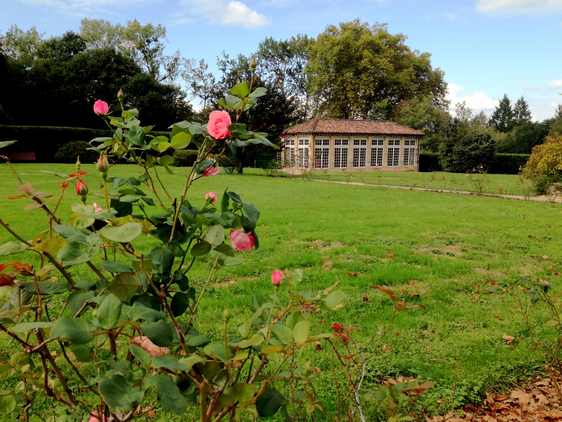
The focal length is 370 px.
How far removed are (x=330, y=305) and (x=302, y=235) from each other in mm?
4560

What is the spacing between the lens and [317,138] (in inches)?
920

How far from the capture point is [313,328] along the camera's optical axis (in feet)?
8.36

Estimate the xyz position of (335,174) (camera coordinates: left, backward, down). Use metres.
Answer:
(-3.00, -20.31, -2.04)

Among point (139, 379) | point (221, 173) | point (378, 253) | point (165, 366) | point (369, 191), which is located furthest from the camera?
point (221, 173)

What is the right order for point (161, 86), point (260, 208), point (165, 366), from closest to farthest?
point (165, 366) < point (260, 208) < point (161, 86)

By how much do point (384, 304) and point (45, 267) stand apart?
2.60 meters

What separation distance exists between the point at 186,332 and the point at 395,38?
118 feet

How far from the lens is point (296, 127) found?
2458cm

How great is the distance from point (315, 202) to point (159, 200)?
25.5 ft

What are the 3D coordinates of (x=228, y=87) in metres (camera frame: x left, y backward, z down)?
(2.41, -16.77, -5.61)

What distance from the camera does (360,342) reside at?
2408 millimetres

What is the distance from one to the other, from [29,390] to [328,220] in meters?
5.39

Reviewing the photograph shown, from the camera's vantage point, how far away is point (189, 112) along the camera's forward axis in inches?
1125

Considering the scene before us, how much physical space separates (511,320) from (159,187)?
8769 mm

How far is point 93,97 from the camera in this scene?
25.9 meters

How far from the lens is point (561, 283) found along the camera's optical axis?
3.63 metres

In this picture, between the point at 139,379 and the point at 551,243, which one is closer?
the point at 139,379

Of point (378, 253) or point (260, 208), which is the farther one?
point (260, 208)

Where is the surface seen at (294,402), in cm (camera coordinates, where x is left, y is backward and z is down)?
(-4, -120, 62)

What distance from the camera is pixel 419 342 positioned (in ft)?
8.21

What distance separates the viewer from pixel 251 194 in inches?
396

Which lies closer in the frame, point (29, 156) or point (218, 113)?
point (218, 113)
